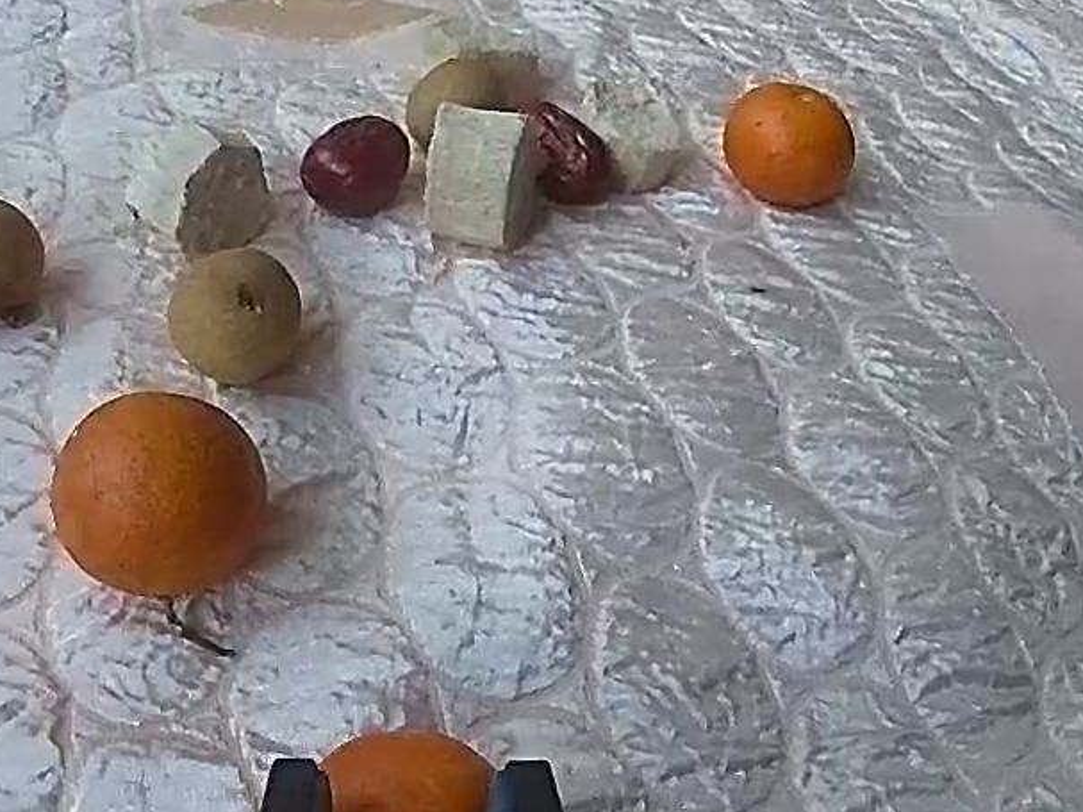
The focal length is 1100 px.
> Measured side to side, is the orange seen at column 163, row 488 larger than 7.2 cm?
nope
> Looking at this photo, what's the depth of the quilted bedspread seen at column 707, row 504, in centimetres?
approx. 19.6 cm
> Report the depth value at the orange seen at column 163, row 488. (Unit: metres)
approx. 0.152 m
